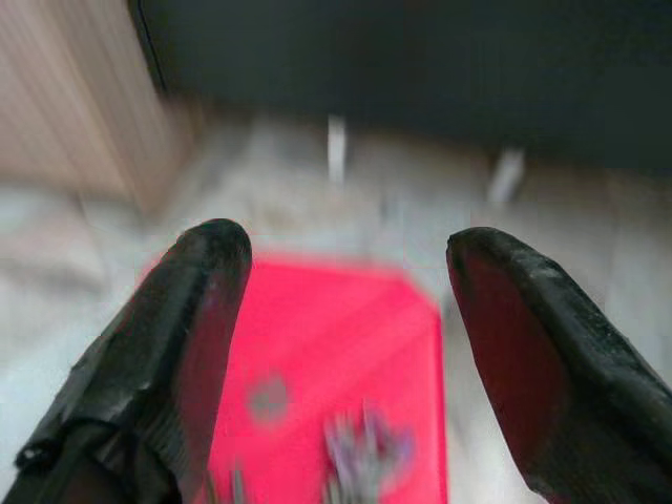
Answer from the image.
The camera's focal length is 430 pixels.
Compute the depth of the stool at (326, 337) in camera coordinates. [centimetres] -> The photo places the stool at (326, 337) at a depth of 33.8cm.
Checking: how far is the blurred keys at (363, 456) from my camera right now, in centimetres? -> The photo places the blurred keys at (363, 456) at a depth of 27.9cm.
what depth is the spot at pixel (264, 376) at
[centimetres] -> The spot at pixel (264, 376) is at a depth of 31.7cm.
